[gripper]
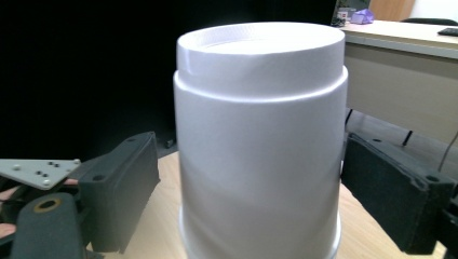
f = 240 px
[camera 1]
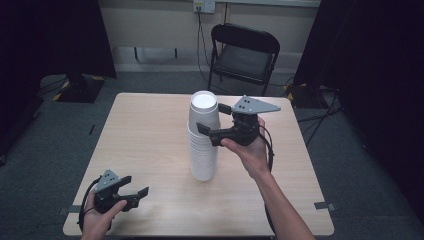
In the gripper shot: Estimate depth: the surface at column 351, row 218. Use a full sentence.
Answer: The image puts the surface at column 351, row 218 at a depth of 40.9 cm.
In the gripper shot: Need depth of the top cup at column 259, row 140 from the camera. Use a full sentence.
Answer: Judging by eye, the top cup at column 259, row 140 is 6.4 cm from the camera.
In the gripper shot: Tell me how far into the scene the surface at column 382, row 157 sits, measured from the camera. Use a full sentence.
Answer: The camera is separated from the surface at column 382, row 157 by 7.6 cm.
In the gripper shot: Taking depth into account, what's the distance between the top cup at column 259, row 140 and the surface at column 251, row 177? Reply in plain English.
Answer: Straight-line distance, the top cup at column 259, row 140 to the surface at column 251, row 177: 1.2 cm.
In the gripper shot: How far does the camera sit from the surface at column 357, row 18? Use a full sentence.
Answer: The camera sees the surface at column 357, row 18 at a depth of 190.9 cm.
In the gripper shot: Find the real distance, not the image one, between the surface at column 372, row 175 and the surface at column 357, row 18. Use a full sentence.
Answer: A string stretched from the surface at column 372, row 175 to the surface at column 357, row 18 would measure 227.9 cm.
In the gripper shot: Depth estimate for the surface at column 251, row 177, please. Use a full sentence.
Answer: The depth of the surface at column 251, row 177 is 6.9 cm.
